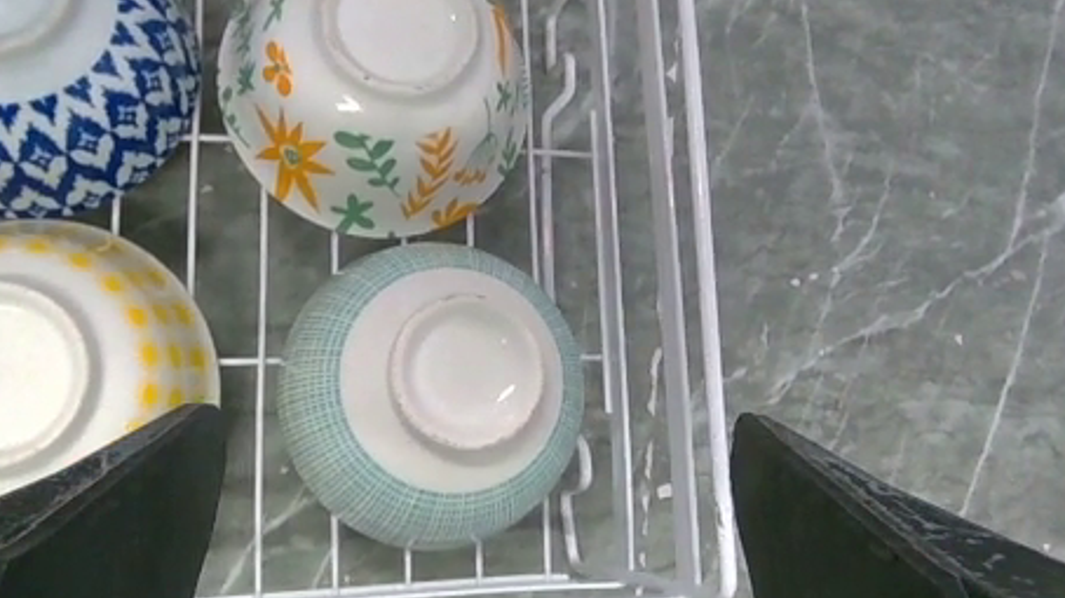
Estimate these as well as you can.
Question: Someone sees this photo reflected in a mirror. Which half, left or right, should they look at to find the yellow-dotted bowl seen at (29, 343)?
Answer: right

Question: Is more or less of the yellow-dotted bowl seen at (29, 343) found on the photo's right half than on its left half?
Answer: less

